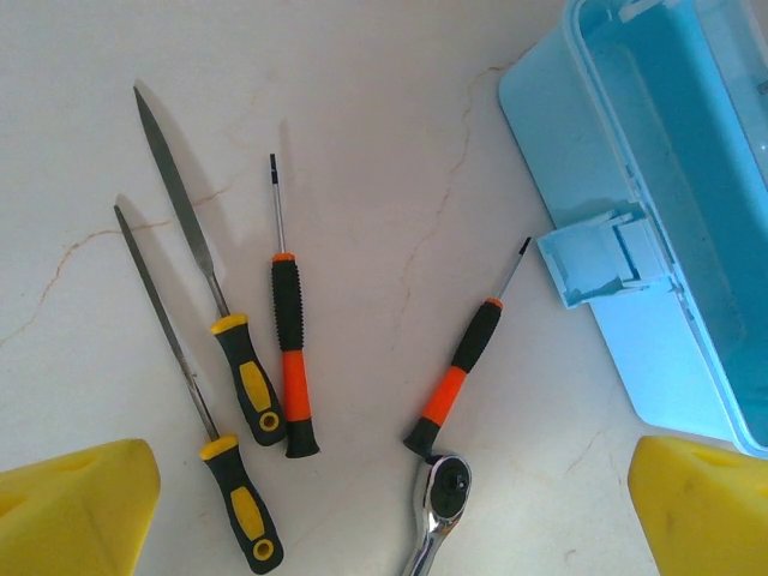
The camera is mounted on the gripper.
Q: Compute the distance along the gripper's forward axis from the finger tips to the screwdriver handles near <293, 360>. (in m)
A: 0.114m
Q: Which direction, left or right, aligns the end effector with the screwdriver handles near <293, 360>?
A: left
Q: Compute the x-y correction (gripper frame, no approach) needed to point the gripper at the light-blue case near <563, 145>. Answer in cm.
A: 9.7cm to the right / 2.9cm up
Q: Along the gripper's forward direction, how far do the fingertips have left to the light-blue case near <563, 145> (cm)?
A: 20.4cm
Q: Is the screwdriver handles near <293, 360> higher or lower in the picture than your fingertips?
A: higher
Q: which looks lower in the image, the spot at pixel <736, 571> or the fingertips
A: the spot at pixel <736, 571>
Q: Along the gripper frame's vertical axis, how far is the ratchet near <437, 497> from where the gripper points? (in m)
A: 0.122m down
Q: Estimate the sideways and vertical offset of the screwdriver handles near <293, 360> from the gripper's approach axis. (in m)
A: 0.045m to the left / 0.054m down
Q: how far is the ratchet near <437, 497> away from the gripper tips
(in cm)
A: 15.7cm
